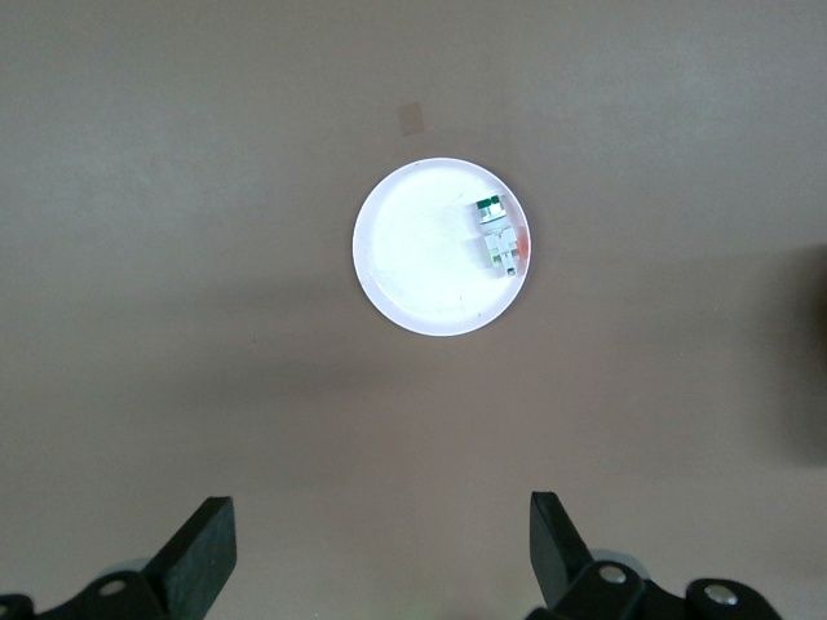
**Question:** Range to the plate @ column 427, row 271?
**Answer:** Roughly 54.2 cm

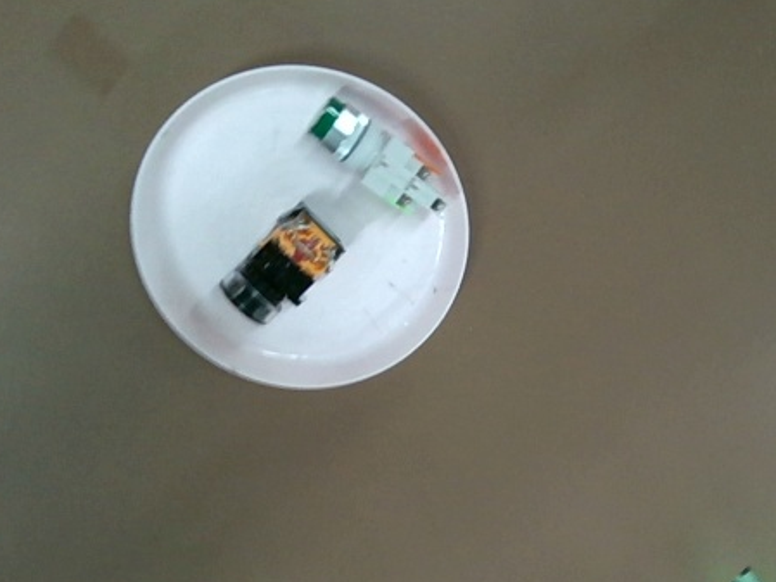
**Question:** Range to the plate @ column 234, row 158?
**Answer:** Roughly 36.5 cm

